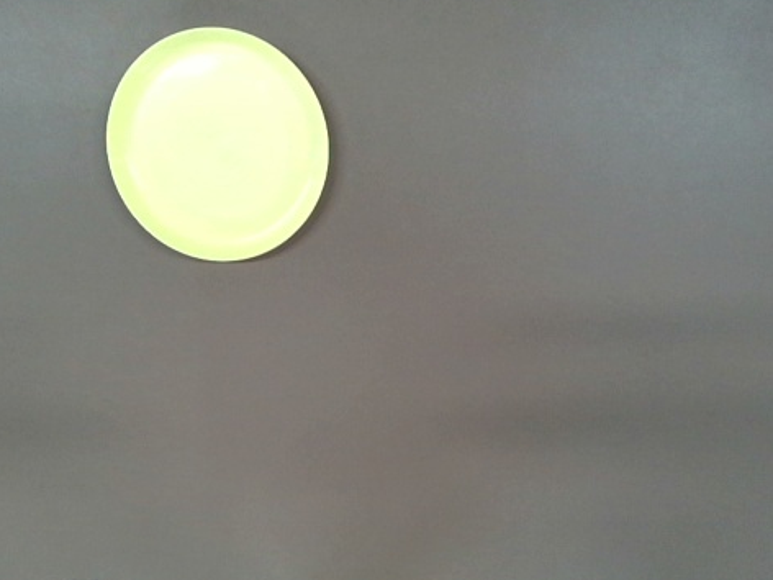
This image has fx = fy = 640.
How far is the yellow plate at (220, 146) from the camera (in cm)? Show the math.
True size ≈ 18.5 cm
Edges: (217, 28), (217, 259)
Apparent size = 259 - 28 = 231 px
Depth = focal length * true size / apparent size = 640 * 18.5 / 231 = 51.3 cm
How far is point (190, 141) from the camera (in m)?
0.537
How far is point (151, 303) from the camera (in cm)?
58.6
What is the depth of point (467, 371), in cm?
60.5
